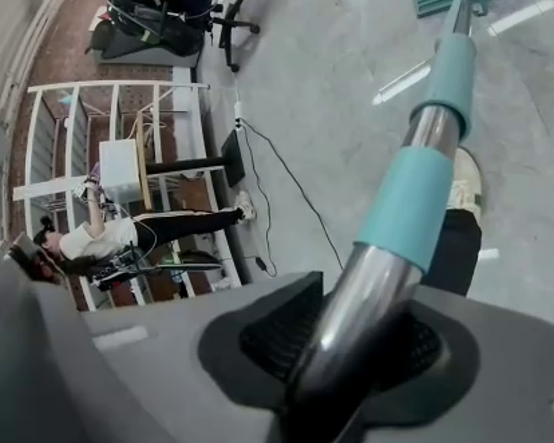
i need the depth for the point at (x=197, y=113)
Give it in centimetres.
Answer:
Depth: 196.8 centimetres.
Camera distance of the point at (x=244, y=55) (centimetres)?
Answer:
Close to 116.6 centimetres.
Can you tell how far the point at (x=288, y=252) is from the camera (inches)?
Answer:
It's roughly 48.8 inches from the lens.
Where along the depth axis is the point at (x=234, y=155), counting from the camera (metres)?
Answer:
The point at (x=234, y=155) sits about 1.540 metres away.
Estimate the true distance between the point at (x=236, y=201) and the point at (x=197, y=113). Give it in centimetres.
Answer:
Straight line: 112.0 centimetres.
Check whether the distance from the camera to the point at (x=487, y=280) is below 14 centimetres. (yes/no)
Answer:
no
